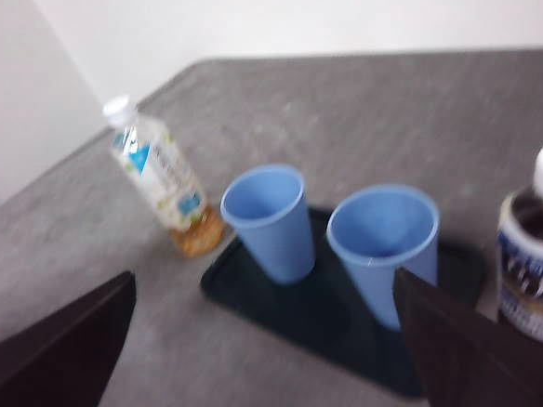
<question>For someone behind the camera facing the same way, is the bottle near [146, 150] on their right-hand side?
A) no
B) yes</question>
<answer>A</answer>
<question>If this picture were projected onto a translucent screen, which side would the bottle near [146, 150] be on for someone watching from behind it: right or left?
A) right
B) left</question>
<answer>A</answer>
